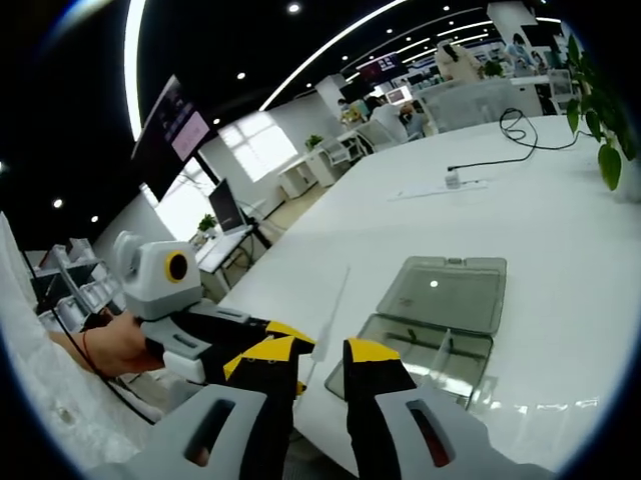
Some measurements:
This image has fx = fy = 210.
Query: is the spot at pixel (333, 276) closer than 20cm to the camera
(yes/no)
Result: no
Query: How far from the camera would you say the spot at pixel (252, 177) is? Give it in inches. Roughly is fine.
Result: 191in
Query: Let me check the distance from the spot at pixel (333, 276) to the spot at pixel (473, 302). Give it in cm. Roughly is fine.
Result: 31cm
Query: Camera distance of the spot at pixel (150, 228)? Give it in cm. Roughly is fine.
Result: 358cm
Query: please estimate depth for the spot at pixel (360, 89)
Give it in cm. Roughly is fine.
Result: 287cm
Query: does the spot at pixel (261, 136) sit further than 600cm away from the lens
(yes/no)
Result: no
